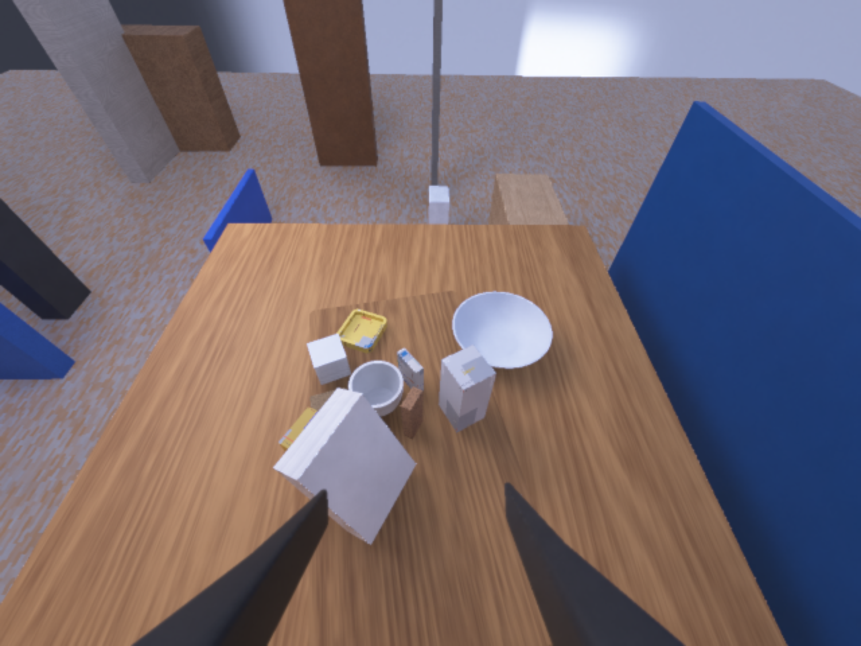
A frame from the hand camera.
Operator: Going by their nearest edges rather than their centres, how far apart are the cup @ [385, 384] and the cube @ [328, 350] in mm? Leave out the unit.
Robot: 32
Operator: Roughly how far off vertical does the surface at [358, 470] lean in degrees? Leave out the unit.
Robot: 27
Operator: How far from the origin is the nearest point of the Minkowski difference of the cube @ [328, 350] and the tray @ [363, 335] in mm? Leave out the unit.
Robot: 12
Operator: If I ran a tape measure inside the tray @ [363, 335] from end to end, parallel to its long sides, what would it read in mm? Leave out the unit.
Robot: 63
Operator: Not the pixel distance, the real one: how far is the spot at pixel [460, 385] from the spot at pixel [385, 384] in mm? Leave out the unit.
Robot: 164
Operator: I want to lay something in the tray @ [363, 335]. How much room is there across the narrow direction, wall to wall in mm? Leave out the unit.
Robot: 57
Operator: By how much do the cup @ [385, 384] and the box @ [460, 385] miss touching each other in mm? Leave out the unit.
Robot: 52
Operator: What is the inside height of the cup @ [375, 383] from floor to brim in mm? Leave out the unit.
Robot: 49
